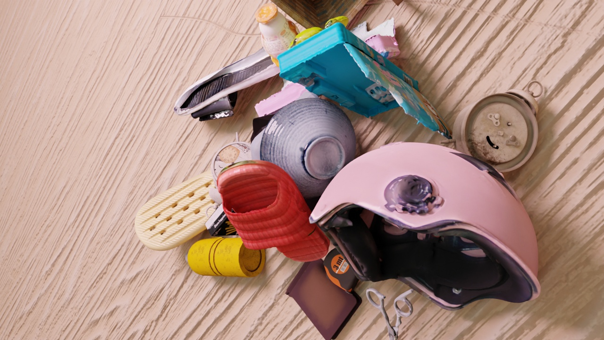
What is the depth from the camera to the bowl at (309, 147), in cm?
55.0
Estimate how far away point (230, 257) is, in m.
0.76
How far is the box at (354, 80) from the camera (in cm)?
54.6
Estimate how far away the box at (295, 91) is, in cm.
68.2
